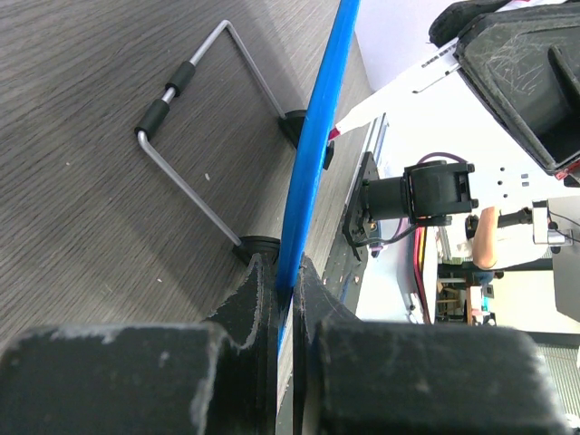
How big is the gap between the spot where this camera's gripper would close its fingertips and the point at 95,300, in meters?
0.098

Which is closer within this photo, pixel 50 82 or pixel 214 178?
pixel 50 82

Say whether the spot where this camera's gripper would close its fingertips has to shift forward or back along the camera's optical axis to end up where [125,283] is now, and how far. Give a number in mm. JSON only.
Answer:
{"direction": "forward", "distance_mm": 40}

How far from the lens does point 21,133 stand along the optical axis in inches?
6.02

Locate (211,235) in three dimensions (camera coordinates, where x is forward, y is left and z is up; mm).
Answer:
(252, 56, -11)

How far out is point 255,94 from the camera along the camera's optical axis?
321mm

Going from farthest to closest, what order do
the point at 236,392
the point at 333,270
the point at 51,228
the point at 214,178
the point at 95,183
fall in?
the point at 333,270 → the point at 214,178 → the point at 95,183 → the point at 51,228 → the point at 236,392

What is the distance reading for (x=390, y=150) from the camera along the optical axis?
782 mm

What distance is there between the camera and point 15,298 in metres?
0.144

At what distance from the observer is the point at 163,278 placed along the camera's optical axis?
0.693 feet

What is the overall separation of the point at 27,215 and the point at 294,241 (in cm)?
12.5

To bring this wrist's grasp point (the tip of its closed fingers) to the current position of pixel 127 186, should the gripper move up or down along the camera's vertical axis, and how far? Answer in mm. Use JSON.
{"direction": "up", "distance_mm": 37}

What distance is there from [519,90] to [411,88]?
0.043 meters

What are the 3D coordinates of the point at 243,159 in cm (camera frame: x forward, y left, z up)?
(29.5, 3.9, 4.9)

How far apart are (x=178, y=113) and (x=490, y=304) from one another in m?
4.068

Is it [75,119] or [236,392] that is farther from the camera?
[75,119]

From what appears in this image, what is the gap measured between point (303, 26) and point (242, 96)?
19.3 centimetres

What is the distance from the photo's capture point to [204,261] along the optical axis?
9.56 inches

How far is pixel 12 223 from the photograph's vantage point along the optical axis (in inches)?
5.76

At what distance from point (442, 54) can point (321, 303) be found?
0.333 ft

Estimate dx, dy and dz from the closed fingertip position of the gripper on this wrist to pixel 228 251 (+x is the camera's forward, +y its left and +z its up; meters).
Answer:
(0.118, 0.043, -0.006)

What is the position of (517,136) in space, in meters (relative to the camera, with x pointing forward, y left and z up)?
(0.149, -0.096, 0.035)

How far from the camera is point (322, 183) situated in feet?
1.428

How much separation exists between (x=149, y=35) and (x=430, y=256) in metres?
0.910

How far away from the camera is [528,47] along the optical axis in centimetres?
12.6

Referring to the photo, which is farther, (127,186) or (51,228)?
(127,186)

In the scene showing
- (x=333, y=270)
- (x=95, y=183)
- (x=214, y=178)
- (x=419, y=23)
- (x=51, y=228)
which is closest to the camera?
(x=51, y=228)
